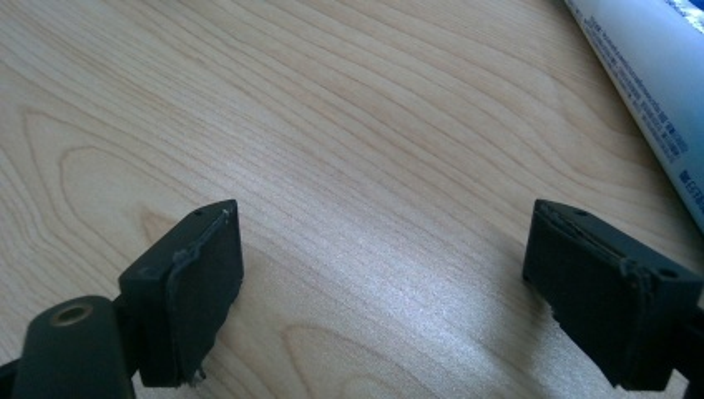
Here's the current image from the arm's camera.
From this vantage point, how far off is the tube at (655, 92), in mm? 113 mm.
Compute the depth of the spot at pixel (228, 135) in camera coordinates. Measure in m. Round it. 0.13 m.
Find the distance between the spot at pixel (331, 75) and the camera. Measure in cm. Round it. 14 cm.
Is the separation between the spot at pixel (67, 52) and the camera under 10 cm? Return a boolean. False
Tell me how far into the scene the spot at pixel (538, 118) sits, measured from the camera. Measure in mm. 129 mm.
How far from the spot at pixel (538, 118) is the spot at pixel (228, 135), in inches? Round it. 4 in.
